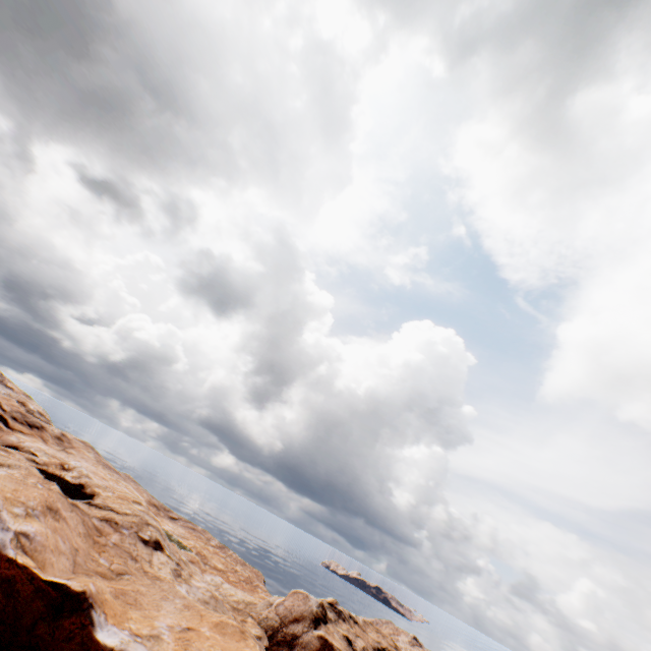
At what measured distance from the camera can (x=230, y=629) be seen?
24766mm

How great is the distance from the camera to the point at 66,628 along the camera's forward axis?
17.4 m

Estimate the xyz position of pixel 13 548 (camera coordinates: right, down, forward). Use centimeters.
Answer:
(-1752, 1255, 1830)

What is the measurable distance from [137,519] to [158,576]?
6240mm

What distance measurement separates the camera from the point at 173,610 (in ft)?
78.5

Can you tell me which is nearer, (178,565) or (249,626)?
(178,565)

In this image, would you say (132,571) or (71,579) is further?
(132,571)

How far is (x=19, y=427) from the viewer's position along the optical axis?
40.3m

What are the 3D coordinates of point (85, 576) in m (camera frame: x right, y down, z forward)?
(-16.13, 16.89, 21.92)

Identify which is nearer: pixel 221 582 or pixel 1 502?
pixel 1 502

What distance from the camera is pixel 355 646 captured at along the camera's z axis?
3722cm

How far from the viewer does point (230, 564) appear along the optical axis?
4906cm

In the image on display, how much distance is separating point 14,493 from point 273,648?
29451mm

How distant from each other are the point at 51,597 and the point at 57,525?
6.31 metres

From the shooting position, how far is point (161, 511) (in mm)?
51781

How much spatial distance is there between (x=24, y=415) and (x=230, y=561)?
35.4 meters

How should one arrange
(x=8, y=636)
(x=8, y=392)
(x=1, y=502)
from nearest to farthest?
1. (x=8, y=636)
2. (x=1, y=502)
3. (x=8, y=392)

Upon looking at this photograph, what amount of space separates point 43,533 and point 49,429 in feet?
101

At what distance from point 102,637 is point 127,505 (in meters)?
18.9

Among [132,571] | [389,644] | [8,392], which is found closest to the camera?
[132,571]

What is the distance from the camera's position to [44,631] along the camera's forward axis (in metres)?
17.5

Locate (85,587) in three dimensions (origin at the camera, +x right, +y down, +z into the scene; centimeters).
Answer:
(-1350, 1476, 1834)

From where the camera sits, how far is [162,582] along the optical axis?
27.2 metres
